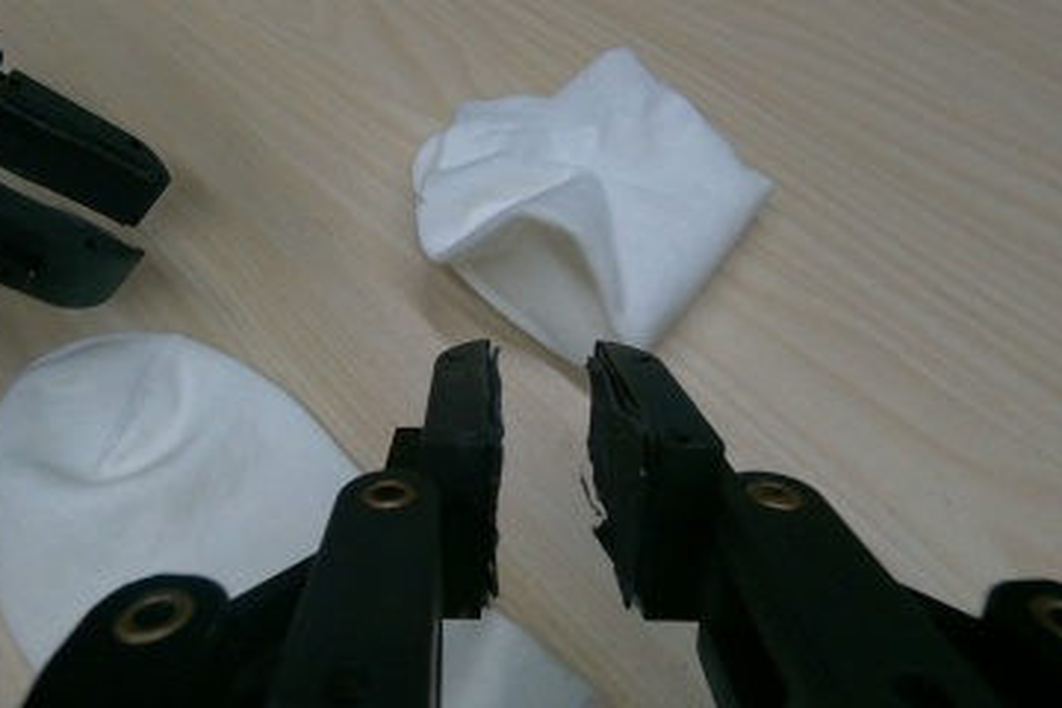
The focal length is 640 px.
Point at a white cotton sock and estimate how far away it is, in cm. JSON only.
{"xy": [594, 199], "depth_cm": 17.1}
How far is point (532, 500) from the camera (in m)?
0.162
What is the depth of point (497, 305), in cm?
17.7
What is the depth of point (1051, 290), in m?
0.193
